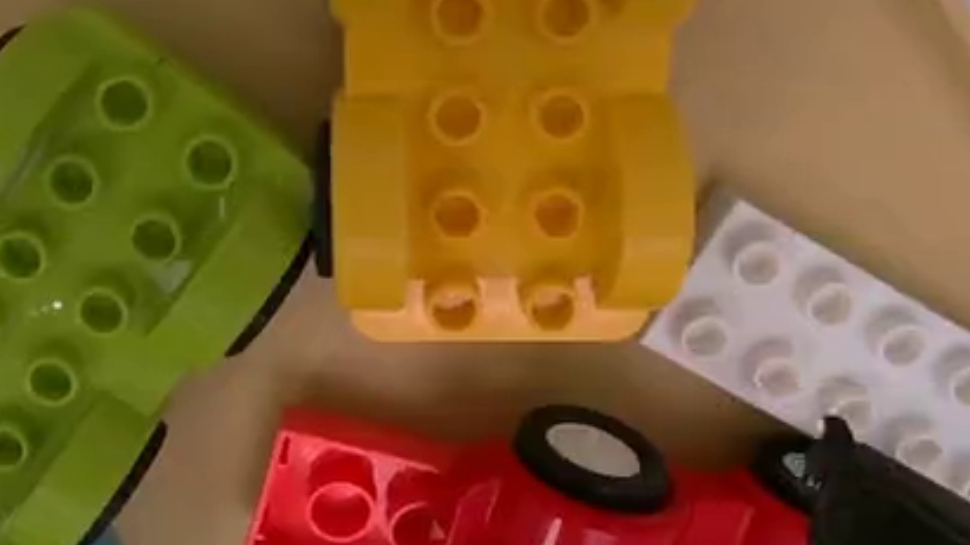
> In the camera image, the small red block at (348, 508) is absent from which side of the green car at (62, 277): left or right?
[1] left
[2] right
1
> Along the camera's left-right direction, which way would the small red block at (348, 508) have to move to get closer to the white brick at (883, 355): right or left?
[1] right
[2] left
1
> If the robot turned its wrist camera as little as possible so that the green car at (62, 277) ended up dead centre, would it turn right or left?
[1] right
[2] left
2
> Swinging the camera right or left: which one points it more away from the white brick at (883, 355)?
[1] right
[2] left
2
